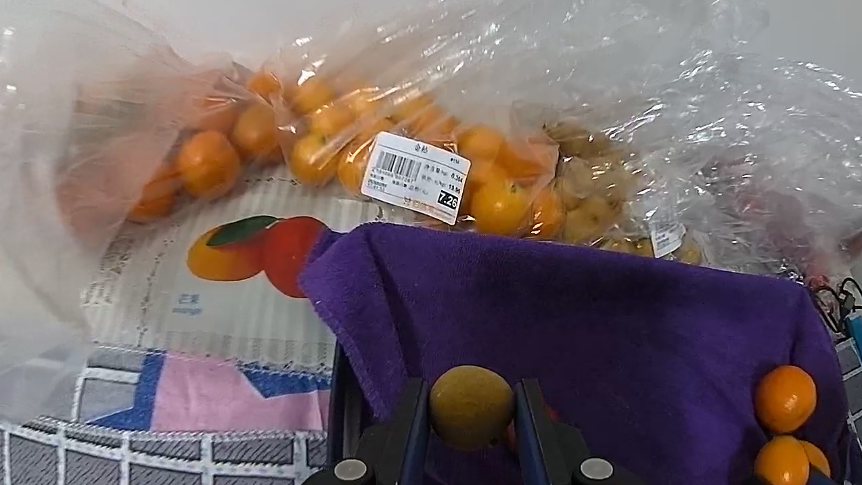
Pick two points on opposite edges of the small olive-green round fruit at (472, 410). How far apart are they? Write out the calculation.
Real span: about 2.5 cm
Opposite edges: (472, 365), (472, 450)
Span in the image = 450 - 365 = 85 px
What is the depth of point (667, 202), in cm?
22.7
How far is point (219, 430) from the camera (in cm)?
14.2
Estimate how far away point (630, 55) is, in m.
0.205
